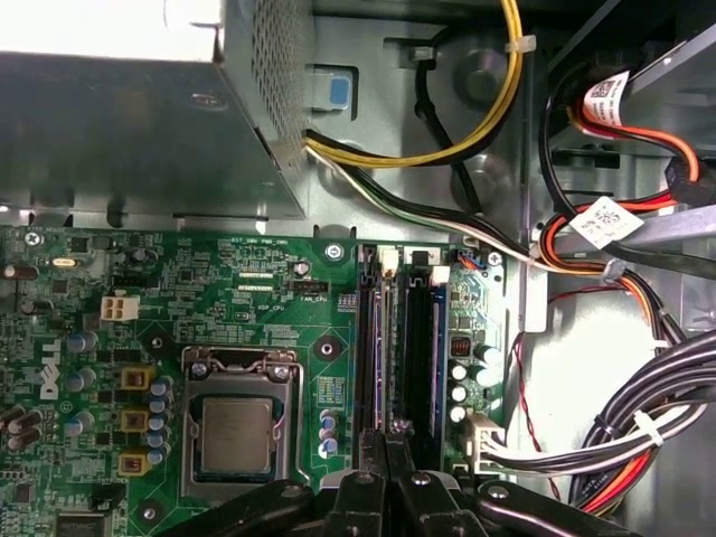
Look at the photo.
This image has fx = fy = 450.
If someone dragged the metal power supply to the processor socket, would that drag bring the object closer to the camera or farther from it? Answer: Farther.
Is the metal power supply at a smaller or larger distance from the camera than the green motherboard at column 257, row 290? Say closer or farther. Answer: Closer.
Vertical direction only, in the image: which way is the metal power supply from the processor socket, up or down? Answer: Up.
If the robot picked up the processor socket and carried it over to the green motherboard at column 257, row 290, would it move up or down in the image? Answer: Up.
which way should the processor socket move sideways to be horizontally centered in the image? one word please. Answer: Right.
Is the processor socket slimmer than 2 inches? Reply YES or NO. Answer: YES.
